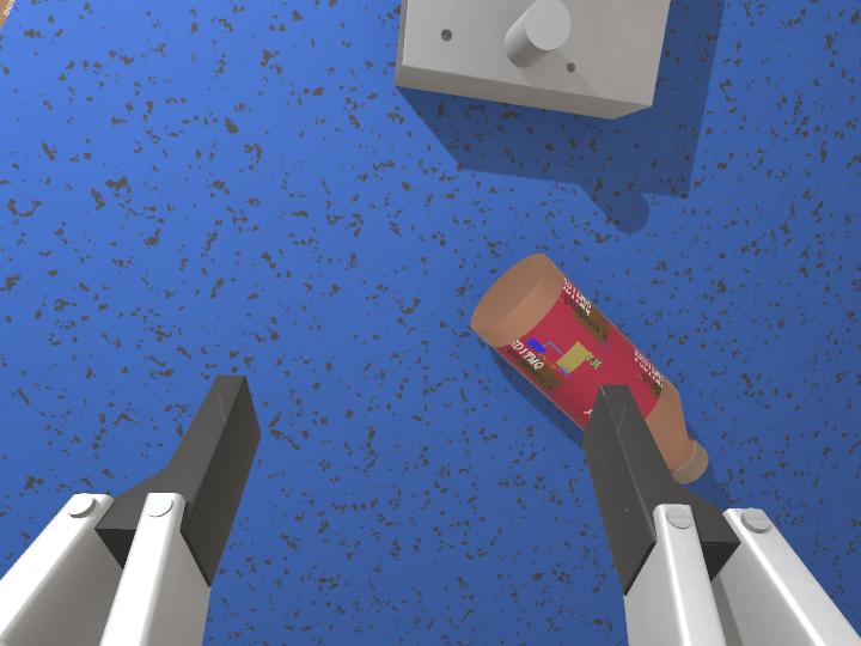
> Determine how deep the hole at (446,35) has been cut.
0.008 meters
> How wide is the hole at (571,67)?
0.005 meters
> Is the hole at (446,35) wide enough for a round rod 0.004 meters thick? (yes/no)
Yes
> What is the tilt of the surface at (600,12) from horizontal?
0 deg
